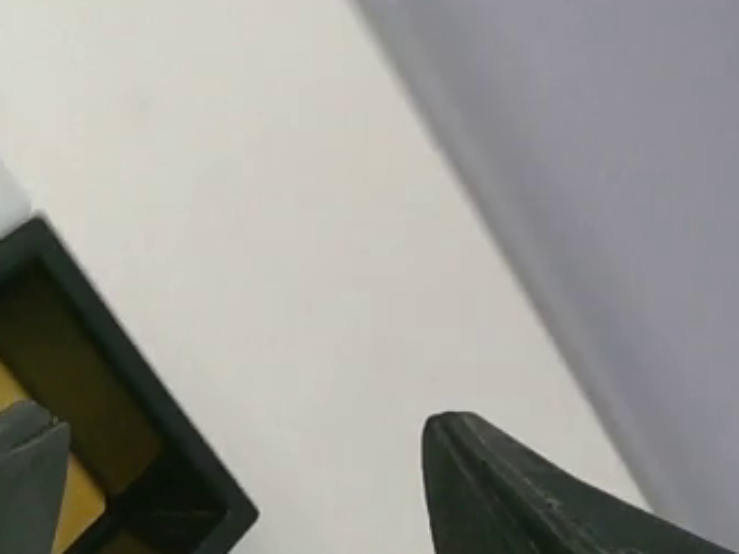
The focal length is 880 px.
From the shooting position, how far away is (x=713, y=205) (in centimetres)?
47.5

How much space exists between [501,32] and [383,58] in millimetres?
65

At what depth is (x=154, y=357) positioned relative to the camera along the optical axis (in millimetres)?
351

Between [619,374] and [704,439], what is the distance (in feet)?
0.204

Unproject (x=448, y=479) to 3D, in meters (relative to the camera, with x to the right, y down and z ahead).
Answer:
(0.012, 0.031, 0.134)

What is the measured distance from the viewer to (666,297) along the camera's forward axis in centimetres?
52.0

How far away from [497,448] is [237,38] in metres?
0.342

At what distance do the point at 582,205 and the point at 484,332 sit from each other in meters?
0.096

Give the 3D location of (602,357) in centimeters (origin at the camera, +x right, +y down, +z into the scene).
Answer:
(14.2, 5.0, 56.2)

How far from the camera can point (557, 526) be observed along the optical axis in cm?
9.3

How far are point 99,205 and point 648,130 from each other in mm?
285

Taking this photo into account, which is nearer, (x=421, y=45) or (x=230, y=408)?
(x=230, y=408)

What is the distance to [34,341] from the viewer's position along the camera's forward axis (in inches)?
11.02

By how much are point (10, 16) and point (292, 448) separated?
21.9 cm

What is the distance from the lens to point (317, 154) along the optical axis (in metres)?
0.441

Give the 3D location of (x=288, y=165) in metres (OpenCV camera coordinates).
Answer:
(-0.040, -0.054, 0.426)

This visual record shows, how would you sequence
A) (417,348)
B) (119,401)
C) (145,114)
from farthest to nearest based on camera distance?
(417,348) → (145,114) → (119,401)

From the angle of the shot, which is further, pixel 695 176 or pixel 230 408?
pixel 695 176

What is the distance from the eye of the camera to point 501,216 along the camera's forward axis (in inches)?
21.20

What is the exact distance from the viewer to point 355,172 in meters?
0.455

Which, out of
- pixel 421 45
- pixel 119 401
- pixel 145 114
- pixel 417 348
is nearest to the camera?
pixel 119 401

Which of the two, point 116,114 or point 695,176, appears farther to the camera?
point 695,176

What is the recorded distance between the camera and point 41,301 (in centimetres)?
26.2
